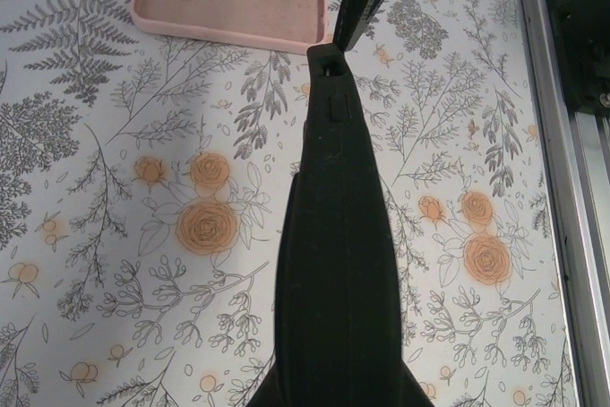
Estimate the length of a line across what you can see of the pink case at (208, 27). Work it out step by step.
True size ≈ 14.9 cm
Edges: (138, 27), (326, 27)
Size in pixels = 326 - 138 = 188 px
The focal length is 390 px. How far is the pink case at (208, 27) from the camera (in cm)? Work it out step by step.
Depth = focal length × true size / size in pixels = 390 × 14.9 / 188 = 30.9 cm
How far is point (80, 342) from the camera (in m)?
0.219
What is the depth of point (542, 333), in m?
0.280
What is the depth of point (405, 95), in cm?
32.8
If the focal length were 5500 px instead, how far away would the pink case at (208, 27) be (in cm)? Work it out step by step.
Depth = focal length × true size / size in pixels = 5500 × 14.9 / 188 = 435.9 cm
